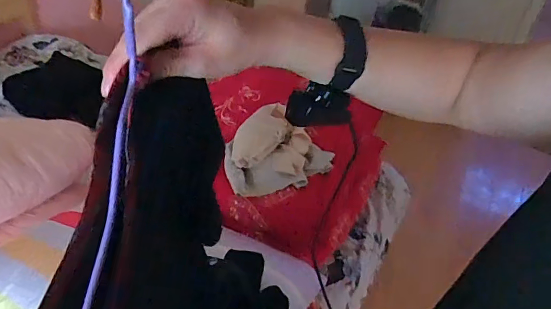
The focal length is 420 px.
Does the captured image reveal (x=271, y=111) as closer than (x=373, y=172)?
Yes

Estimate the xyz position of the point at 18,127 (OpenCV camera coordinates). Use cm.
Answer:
(-65.4, -6.9, 108.0)

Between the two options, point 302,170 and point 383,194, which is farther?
point 383,194

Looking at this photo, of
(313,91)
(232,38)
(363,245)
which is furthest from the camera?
(363,245)

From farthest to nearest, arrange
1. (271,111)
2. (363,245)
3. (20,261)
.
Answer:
1. (363,245)
2. (271,111)
3. (20,261)

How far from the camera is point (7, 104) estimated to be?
1743 mm

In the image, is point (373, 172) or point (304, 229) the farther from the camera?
point (373, 172)

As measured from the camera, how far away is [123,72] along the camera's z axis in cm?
27.6

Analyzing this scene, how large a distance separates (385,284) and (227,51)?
1.879 meters

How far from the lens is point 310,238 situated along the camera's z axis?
109.1 cm

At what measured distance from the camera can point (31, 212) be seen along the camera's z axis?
1.052m

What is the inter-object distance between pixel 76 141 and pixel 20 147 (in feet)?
0.407

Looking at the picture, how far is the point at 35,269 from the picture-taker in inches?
32.47

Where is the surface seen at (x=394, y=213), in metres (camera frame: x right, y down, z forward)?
(0.408, 0.202, 1.448)

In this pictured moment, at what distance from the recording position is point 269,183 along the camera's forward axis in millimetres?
1049

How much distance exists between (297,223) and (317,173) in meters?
0.136

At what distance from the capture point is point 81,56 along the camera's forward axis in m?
2.079

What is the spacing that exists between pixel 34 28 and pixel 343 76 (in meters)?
2.096

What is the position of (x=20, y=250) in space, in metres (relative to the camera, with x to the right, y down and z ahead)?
(-0.501, 0.190, 0.833)

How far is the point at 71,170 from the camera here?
3.442ft

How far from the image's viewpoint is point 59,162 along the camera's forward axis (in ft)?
3.406

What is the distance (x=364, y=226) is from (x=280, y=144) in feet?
1.634

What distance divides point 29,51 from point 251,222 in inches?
63.10
